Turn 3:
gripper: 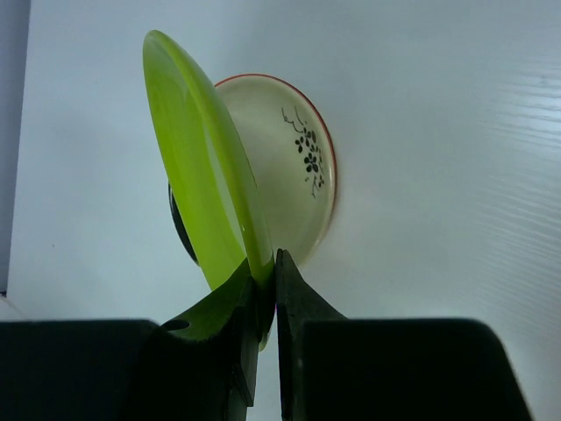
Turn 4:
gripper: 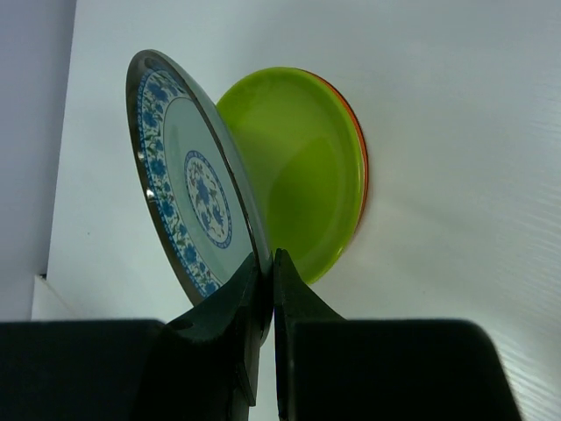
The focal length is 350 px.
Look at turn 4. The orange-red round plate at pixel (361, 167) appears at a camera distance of 206 mm.
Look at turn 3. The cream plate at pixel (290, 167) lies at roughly 250 mm from the camera.
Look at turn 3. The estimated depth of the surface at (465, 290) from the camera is 207 mm.
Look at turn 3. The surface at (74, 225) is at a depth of 407 mm.
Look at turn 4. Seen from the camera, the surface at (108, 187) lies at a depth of 414 mm.
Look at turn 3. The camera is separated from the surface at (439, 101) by 207 mm.
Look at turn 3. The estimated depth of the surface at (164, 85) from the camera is 182 mm.
